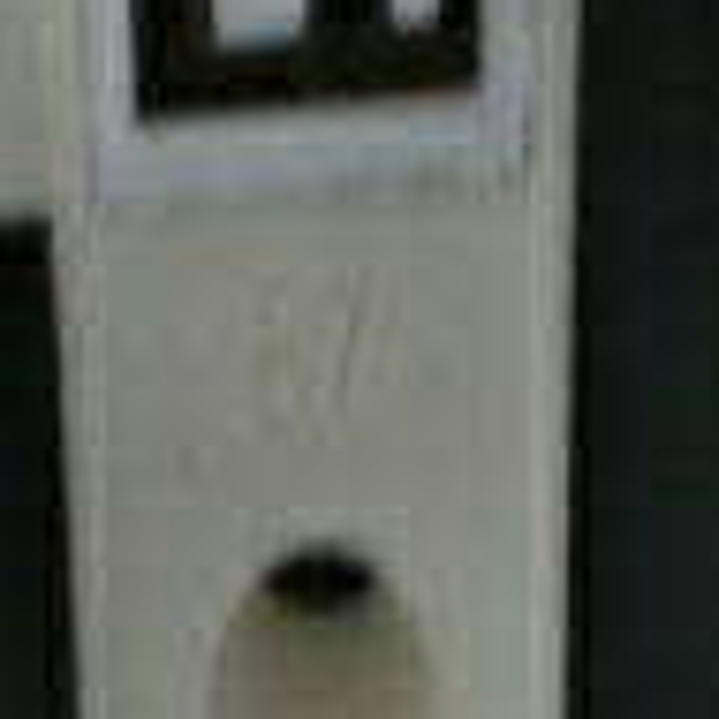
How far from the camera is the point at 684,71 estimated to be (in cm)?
9.9

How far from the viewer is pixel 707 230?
10.1 cm

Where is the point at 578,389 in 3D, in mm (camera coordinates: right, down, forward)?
(19, 1, 103)

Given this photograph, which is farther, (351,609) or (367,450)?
(351,609)

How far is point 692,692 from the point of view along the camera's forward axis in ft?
0.353

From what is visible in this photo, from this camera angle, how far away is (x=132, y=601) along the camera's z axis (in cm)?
7.3

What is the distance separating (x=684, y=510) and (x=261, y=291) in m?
0.049

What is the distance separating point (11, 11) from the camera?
0.077 metres

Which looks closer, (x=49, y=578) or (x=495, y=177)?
(x=495, y=177)

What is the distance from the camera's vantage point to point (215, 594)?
0.073 meters

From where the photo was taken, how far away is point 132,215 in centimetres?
7.0

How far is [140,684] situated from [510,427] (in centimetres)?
2.5

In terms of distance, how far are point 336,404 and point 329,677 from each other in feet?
0.083

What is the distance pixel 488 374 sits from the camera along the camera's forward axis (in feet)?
0.238

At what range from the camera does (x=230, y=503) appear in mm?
73

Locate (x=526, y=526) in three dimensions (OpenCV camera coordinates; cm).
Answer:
(1.0, 0.6, 7.4)

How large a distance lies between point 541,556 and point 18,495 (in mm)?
49

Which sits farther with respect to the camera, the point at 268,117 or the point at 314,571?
the point at 314,571

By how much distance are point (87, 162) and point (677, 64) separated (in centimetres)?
5.1

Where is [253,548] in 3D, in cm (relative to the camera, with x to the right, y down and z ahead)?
(-0.7, 0.7, 7.3)

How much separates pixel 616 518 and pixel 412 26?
4.4 centimetres
